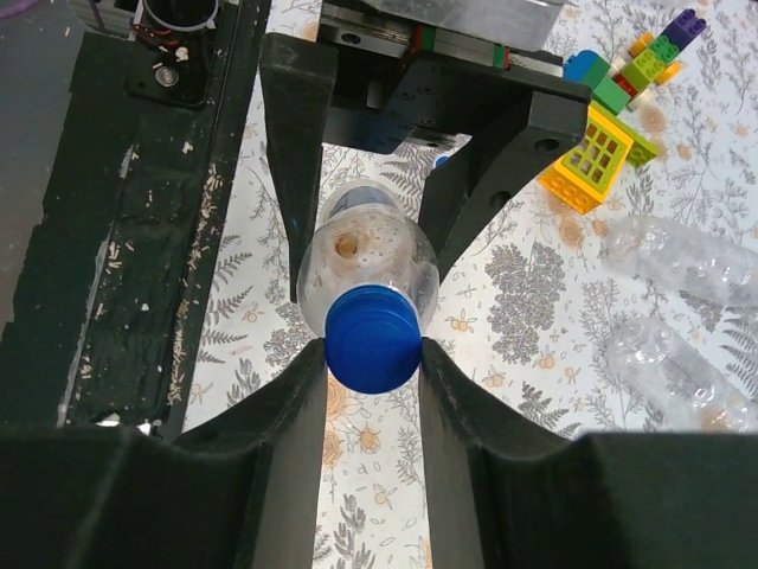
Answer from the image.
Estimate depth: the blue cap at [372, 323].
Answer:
Approximately 13.6cm
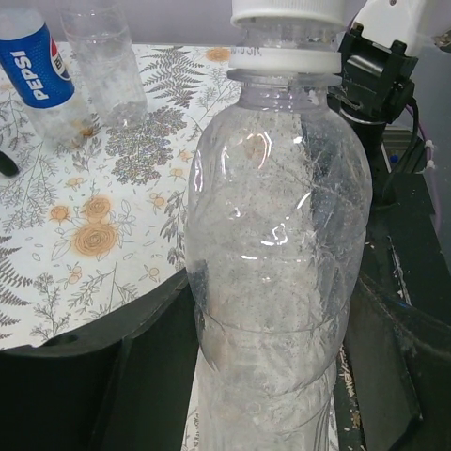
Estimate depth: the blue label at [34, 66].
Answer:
Approximately 36.1cm
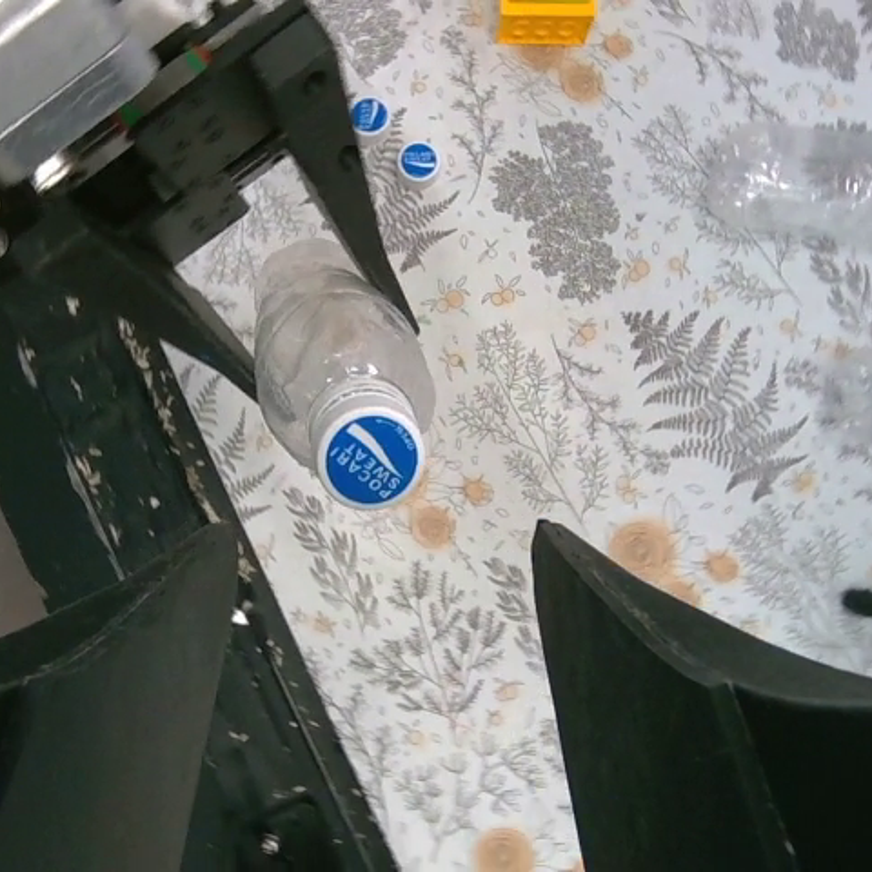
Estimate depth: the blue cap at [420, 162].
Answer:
Approximately 48.7cm
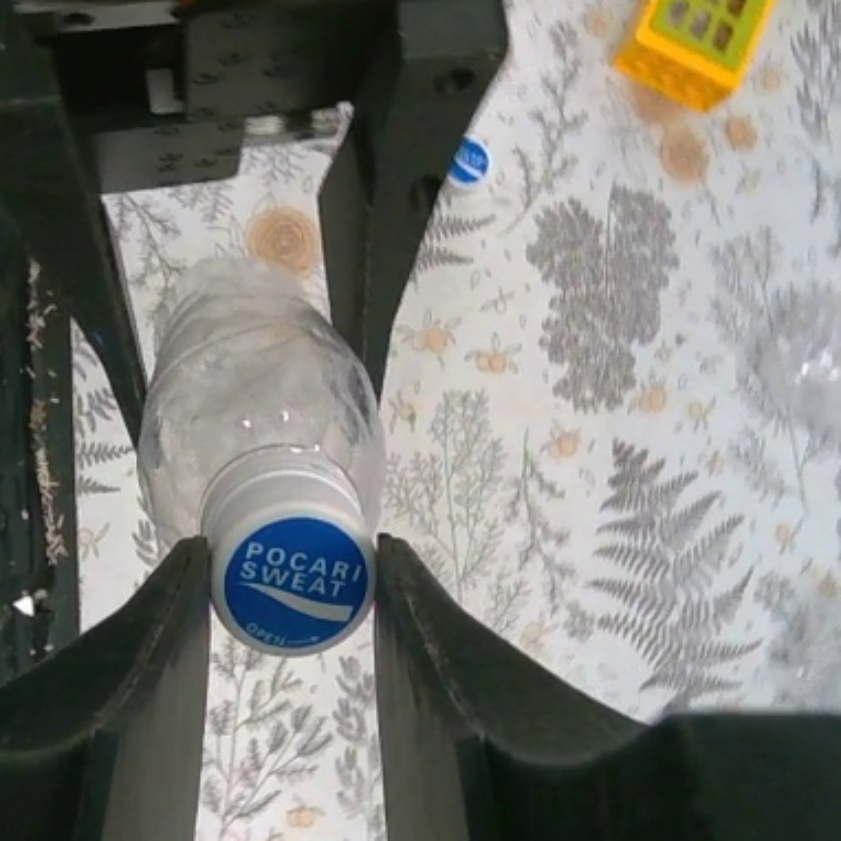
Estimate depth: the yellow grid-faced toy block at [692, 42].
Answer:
Approximately 46.2cm
